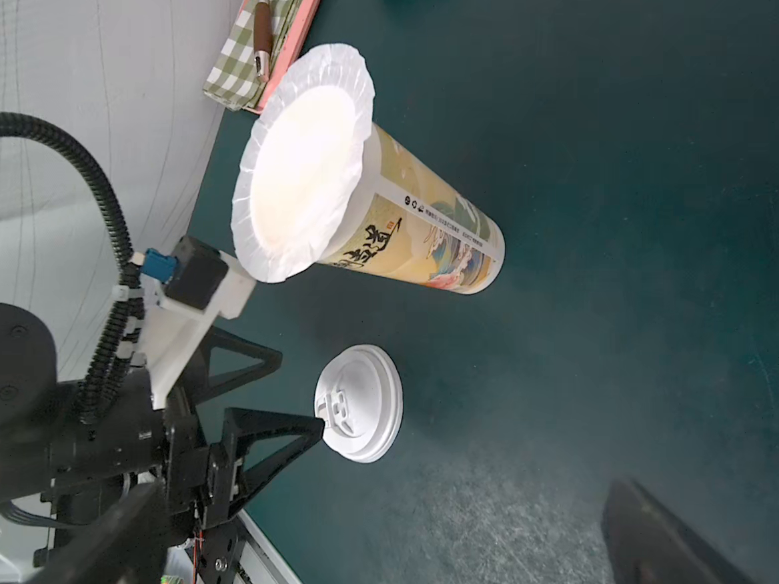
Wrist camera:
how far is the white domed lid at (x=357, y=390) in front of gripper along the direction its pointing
23 centimetres
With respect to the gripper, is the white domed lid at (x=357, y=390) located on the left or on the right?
left
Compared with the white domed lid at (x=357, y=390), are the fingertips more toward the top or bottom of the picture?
bottom
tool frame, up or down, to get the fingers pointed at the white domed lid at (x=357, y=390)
down
